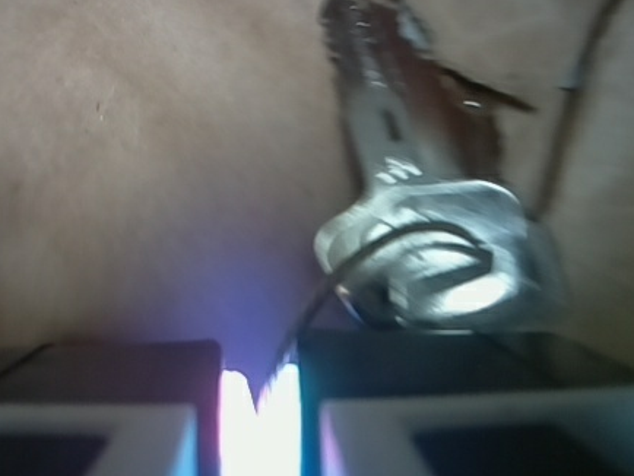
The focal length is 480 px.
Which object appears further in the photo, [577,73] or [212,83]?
[577,73]

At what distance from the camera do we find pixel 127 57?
67mm

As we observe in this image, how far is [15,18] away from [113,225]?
0.03 m

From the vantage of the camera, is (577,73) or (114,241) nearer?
(114,241)

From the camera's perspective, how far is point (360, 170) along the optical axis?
8.1 cm

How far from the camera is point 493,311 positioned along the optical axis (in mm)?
74

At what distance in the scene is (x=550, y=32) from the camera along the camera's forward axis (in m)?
0.09

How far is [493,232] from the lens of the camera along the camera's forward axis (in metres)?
0.08

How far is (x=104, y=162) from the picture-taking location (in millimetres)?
68

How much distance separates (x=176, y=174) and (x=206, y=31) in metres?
0.02

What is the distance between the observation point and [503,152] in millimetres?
91

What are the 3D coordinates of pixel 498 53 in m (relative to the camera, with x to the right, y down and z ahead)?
(0.033, -0.033, 0.089)

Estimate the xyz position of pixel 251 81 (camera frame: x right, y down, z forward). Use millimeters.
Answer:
(-10, -25, 74)

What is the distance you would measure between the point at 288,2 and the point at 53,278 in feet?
0.18

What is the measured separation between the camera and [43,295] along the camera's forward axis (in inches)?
2.59

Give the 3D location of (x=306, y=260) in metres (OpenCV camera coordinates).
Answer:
(-0.002, 0.004, 0.080)

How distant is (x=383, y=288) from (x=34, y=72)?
0.197 feet

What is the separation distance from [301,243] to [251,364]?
0.83 inches

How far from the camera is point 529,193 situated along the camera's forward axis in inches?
3.63

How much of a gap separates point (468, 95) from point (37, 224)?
0.07 meters
